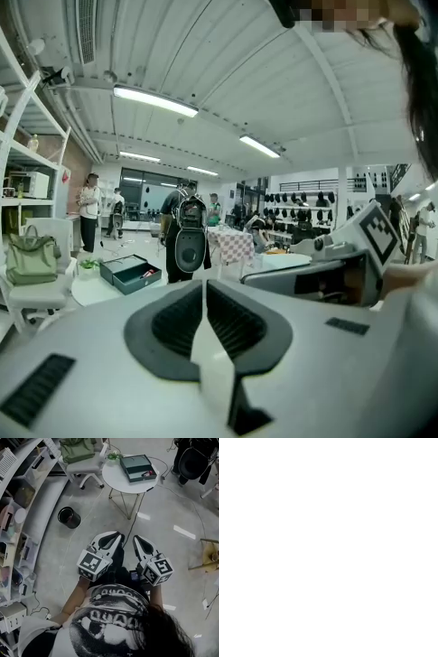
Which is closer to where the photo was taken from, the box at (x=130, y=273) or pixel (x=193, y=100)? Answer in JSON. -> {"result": "box at (x=130, y=273)"}
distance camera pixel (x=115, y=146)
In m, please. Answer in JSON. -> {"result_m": 3.12}
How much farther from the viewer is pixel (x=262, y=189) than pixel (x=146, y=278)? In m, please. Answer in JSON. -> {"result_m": 4.64}
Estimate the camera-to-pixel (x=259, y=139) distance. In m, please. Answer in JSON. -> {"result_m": 2.85}
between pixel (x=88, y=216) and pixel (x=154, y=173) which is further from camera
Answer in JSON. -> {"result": "pixel (x=154, y=173)"}
